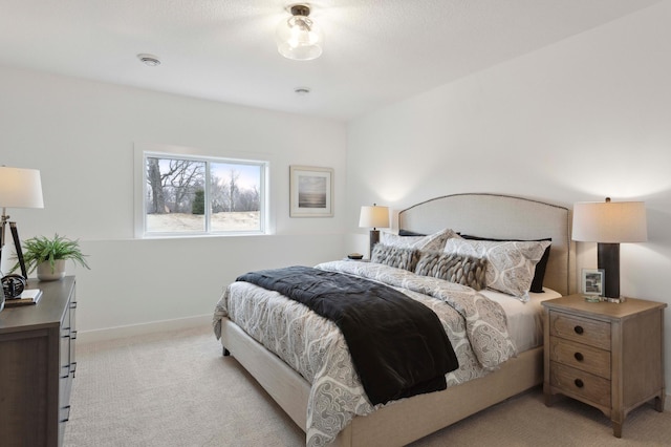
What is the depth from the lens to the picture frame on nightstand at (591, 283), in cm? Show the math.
Edges: (593, 269), (593, 302)
True size across the line of sight ~ 21.5 cm
Size in pixels = 302 - 269 = 33 px
Focal length ~ 370 px
Distance = focal length * true size / size in pixels = 370 * 21.5 / 33 = 241.1 cm
